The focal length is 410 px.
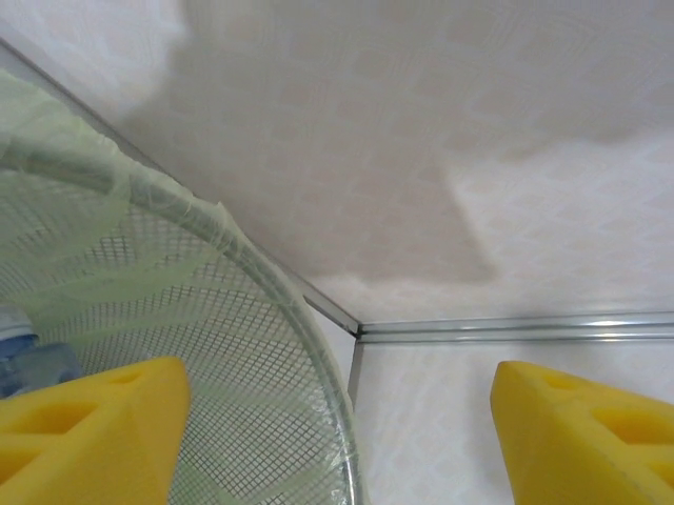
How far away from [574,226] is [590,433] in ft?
1.341

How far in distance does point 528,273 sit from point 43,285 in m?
0.503

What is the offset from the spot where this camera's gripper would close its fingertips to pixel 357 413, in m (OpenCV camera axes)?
(0.038, 0.262, 0.639)

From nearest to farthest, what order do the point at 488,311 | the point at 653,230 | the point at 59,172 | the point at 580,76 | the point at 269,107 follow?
1. the point at 59,172
2. the point at 580,76
3. the point at 269,107
4. the point at 653,230
5. the point at 488,311

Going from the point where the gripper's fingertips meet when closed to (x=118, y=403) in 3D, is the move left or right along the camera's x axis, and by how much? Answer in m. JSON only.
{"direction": "left", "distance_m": 0.038}

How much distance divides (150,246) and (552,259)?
46.5 cm

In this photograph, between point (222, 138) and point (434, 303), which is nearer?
point (222, 138)

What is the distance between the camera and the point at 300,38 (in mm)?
287

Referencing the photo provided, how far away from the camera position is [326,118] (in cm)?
34.9

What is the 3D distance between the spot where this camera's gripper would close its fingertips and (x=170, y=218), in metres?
0.069

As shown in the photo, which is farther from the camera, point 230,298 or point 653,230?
point 653,230

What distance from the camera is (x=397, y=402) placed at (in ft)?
2.323

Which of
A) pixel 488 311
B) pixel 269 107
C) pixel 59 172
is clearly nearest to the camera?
pixel 59 172

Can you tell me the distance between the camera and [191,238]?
13.0cm

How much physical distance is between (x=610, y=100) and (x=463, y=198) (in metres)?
0.149

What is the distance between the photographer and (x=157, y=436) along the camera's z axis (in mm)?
82

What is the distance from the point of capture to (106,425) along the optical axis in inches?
2.57

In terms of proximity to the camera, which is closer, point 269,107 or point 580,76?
point 580,76

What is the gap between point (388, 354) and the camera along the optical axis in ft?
2.509

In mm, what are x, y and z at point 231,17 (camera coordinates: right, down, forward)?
(-72, -162, 283)

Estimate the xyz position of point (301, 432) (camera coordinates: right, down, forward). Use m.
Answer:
(-0.015, 0.080, 0.181)

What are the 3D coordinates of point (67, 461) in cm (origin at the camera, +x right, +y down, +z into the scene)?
(-3.7, 2.9, 5.7)

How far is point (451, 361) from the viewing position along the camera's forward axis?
2.278 ft

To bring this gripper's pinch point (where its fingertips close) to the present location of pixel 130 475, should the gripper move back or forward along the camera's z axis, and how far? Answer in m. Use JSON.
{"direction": "back", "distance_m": 0.023}

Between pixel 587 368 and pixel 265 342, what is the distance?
58.0 centimetres

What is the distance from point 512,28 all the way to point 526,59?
2.5 cm

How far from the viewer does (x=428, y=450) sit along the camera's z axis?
64.0cm
